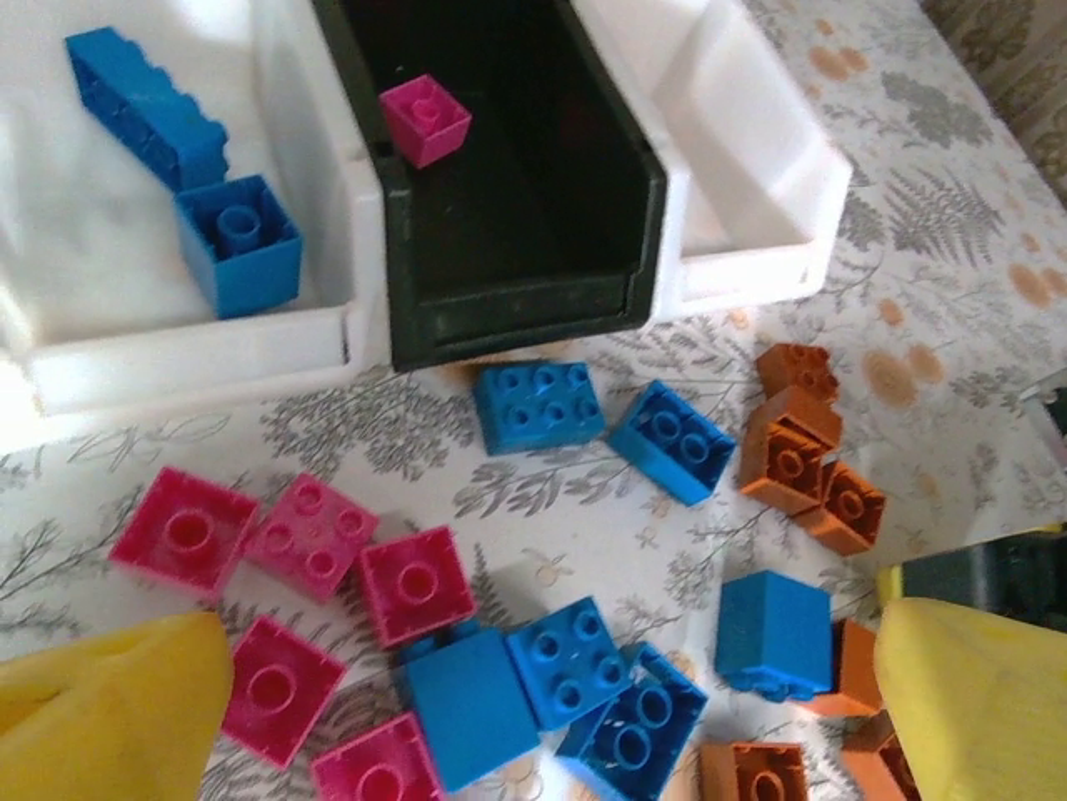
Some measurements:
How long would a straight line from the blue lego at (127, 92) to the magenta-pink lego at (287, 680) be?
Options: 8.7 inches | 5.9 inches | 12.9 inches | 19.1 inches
8.7 inches
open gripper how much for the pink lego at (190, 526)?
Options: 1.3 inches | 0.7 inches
1.3 inches
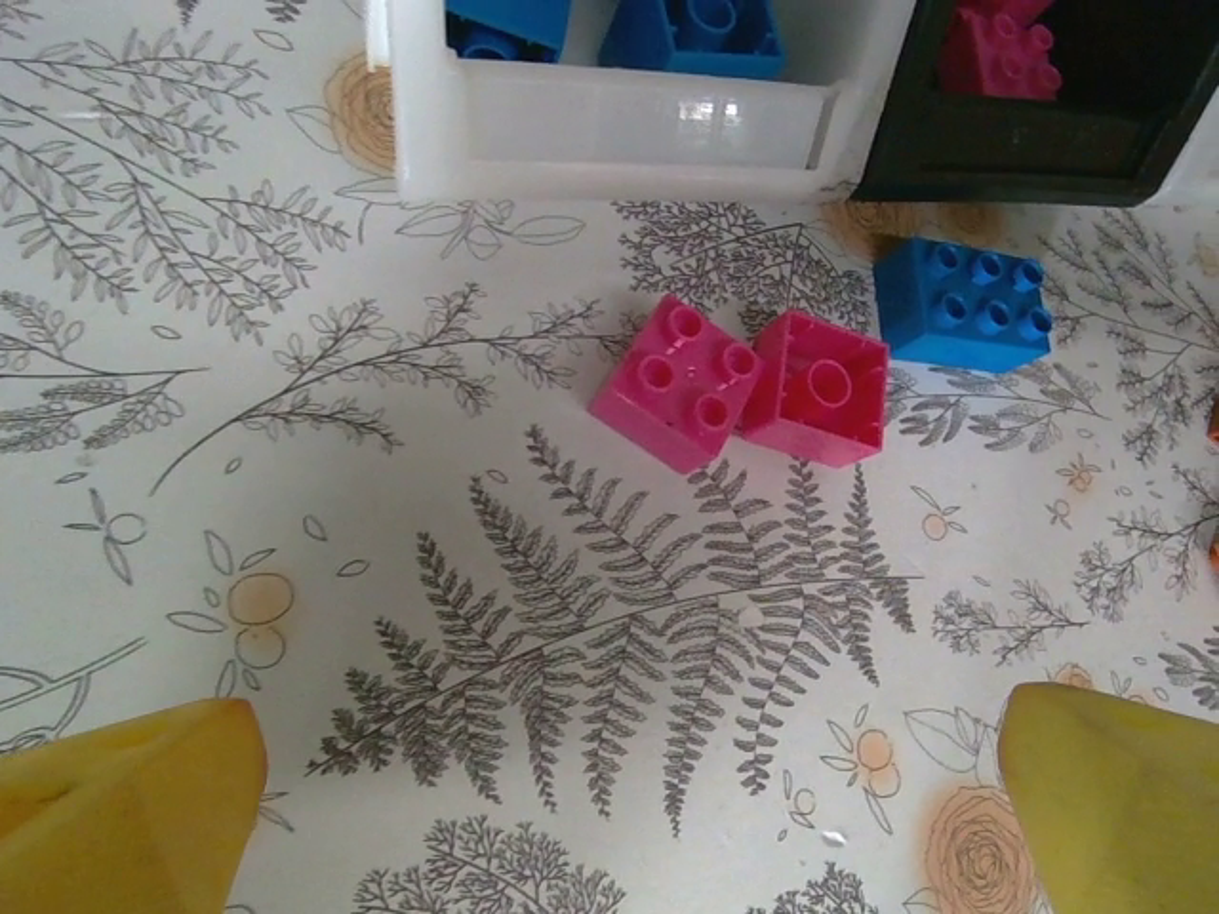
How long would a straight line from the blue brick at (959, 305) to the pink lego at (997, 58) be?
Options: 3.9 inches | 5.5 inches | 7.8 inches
3.9 inches
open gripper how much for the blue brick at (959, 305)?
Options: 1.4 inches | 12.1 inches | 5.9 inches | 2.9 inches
1.4 inches
